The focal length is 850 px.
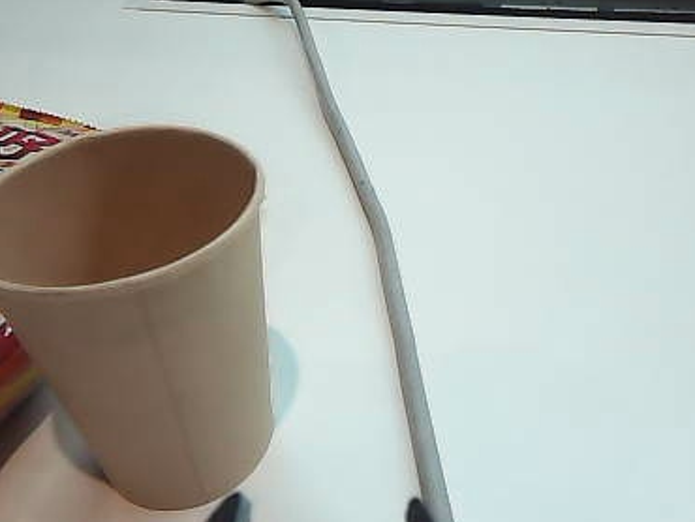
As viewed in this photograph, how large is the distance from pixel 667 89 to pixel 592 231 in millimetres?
126

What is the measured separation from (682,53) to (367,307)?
25.0 centimetres

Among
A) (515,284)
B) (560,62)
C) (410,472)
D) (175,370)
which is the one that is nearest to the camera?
(175,370)

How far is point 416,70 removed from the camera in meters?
0.463

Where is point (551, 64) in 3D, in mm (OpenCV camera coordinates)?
(110, -106, 451)

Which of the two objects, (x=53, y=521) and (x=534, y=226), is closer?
(x=53, y=521)

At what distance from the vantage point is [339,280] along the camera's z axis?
33.0cm

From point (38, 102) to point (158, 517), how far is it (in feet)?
0.971

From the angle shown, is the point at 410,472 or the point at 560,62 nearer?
the point at 410,472

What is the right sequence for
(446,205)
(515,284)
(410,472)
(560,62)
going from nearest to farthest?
(410,472) → (515,284) → (446,205) → (560,62)

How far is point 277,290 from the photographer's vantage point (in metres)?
0.331

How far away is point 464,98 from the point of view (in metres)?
0.431

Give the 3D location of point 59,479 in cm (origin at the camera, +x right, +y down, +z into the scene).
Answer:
(-8.7, 6.6, 27.5)

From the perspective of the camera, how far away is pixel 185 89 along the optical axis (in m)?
0.475

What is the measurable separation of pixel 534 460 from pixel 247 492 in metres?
0.085

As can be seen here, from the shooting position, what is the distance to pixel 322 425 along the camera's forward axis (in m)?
0.277

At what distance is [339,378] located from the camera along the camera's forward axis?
0.959 ft

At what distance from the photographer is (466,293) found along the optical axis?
31.6cm

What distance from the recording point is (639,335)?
0.952 feet

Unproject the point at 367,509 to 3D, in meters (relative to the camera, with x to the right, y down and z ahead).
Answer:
(0.006, 0.071, 0.252)

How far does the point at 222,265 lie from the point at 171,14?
0.401 m

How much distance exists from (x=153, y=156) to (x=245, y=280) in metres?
0.062

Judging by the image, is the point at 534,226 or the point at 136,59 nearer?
the point at 534,226
